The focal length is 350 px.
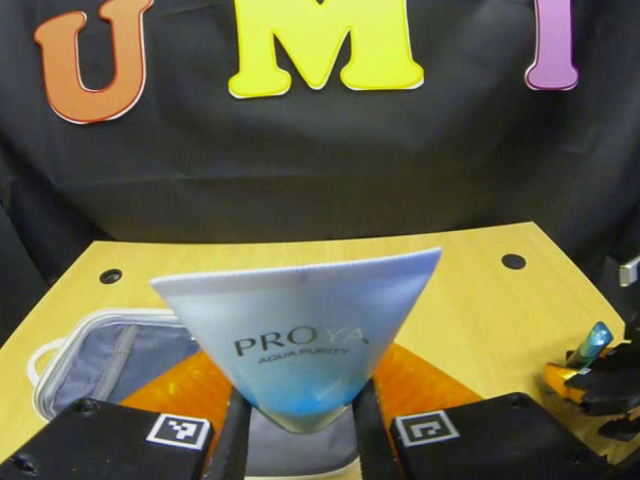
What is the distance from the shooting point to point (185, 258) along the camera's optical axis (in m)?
0.643

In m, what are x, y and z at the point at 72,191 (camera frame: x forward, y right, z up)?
(0.602, -0.557, 0.100)

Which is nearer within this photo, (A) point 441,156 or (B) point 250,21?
(B) point 250,21

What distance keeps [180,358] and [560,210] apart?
815 millimetres

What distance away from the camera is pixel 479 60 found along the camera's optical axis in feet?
1.491

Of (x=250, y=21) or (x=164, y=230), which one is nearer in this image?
(x=250, y=21)

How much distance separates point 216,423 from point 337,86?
0.542 meters

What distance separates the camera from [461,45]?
44.0 centimetres

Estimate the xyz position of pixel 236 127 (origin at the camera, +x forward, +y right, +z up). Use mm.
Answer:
(536, -144, 217)

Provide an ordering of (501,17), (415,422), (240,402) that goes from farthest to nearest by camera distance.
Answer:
(501,17) > (240,402) > (415,422)

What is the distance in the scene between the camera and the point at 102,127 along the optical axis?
52.7 cm

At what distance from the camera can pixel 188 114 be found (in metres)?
0.522

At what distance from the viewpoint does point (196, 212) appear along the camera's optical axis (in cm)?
63.6

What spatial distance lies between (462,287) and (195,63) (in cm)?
63.5

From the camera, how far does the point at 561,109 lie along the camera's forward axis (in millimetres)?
499

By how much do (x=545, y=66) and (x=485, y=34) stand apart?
14.4 centimetres

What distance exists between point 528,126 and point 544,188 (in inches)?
6.70

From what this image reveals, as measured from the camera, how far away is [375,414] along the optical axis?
0.298 ft

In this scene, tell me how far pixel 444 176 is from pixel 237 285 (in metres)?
0.592

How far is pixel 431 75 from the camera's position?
478 mm

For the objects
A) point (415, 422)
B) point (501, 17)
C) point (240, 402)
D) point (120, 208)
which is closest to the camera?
point (415, 422)

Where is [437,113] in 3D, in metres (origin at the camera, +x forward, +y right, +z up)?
(0.518, 0.207, 0.240)

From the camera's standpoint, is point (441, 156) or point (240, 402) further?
point (441, 156)
